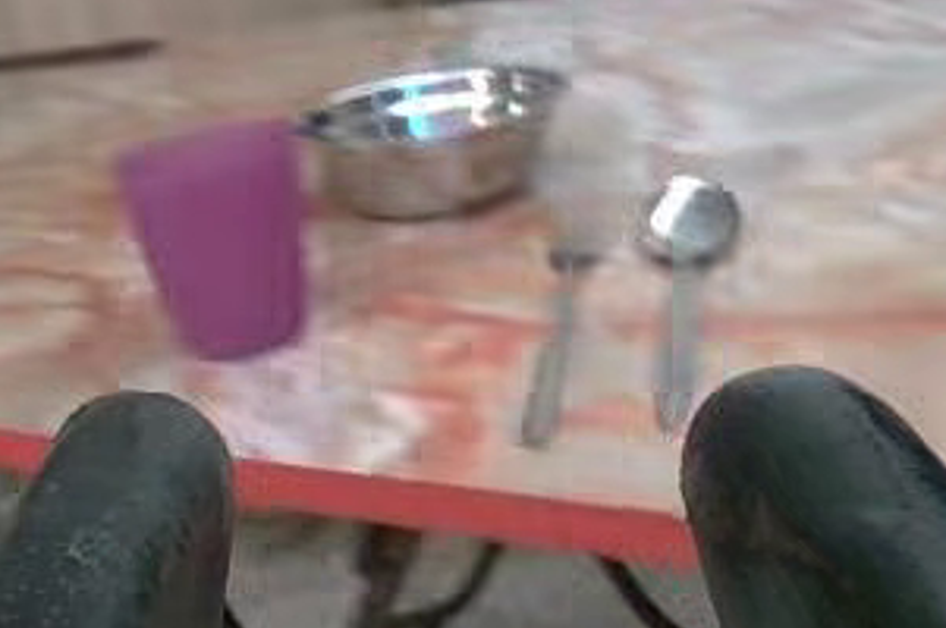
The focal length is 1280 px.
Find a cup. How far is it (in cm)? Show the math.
Location: (215, 196)
Opposite edges: (150, 263), (304, 219)
Size in the image = √((304 − 150)² + (263 − 219)²) = 160 px
Actual size ≈ 6.0 cm
Depth = focal length × actual size / size in the image = 1280 × 6.0 / 160 = 48.0 cm
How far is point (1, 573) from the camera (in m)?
0.075
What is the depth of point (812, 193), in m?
0.564
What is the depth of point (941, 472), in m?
0.086
